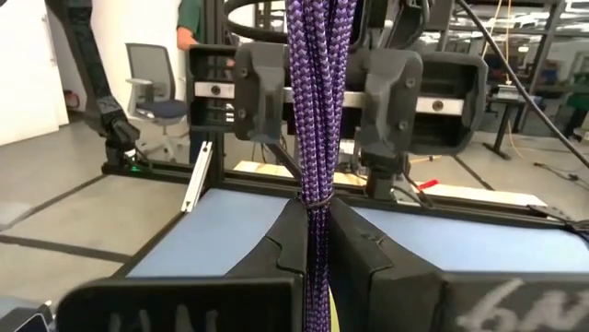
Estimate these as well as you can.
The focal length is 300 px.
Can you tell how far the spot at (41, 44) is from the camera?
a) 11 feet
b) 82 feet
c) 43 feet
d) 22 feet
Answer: a) 11 feet
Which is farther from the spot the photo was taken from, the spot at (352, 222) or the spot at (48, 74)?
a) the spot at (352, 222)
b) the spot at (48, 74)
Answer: b) the spot at (48, 74)
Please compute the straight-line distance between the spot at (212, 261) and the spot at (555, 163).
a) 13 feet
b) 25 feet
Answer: a) 13 feet
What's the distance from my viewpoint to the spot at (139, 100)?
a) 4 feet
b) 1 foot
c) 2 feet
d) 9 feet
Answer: d) 9 feet
